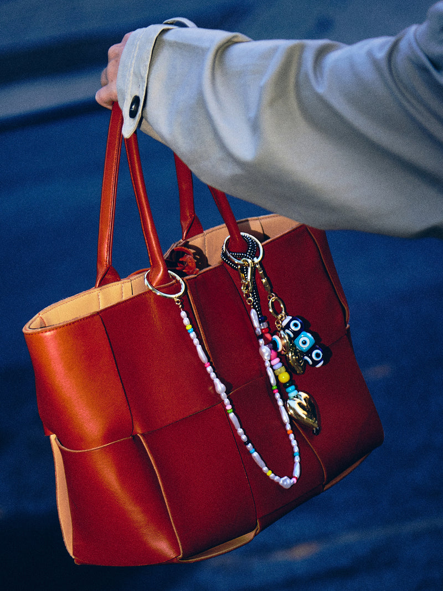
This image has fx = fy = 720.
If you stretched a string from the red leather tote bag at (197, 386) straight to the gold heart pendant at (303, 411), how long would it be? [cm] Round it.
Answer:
14 centimeters.
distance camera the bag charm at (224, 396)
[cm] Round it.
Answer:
83 centimeters.
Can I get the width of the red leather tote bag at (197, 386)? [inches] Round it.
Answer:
17 inches.
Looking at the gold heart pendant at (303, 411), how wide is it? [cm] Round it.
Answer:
3 centimeters.
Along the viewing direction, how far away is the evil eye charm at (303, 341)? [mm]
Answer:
851 millimeters.
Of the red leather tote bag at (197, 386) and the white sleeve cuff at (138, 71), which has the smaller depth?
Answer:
The white sleeve cuff.
